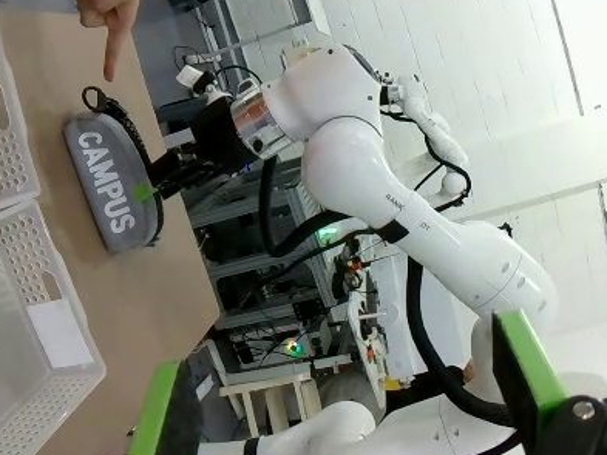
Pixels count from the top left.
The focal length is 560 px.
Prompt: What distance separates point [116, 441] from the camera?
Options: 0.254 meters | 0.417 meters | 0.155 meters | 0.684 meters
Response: 0.684 meters

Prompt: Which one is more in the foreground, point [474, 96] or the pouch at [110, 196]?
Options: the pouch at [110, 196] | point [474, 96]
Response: the pouch at [110, 196]

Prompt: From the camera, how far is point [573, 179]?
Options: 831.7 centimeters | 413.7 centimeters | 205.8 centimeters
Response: 413.7 centimeters

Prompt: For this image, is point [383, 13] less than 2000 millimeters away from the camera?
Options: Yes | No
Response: No

